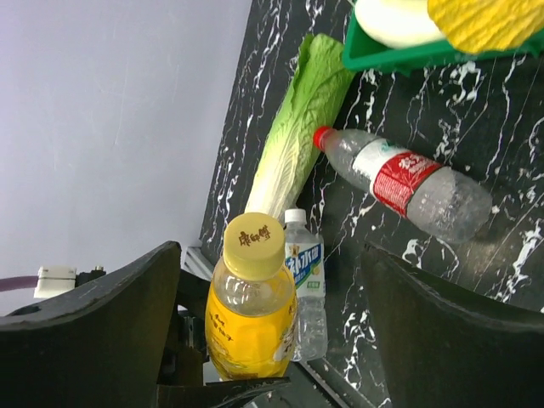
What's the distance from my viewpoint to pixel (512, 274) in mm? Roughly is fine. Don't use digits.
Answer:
Two hundred eighty-eight millimetres.
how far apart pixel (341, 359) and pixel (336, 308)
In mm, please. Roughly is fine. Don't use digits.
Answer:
Sixty-five millimetres.
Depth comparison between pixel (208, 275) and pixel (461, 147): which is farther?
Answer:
Pixel (208, 275).
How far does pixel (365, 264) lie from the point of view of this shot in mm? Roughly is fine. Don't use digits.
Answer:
One hundred forty millimetres.
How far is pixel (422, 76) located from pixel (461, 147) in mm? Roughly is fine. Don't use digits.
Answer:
One hundred one millimetres.
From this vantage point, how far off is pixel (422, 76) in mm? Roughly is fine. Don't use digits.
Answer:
Three hundred seventy-six millimetres.
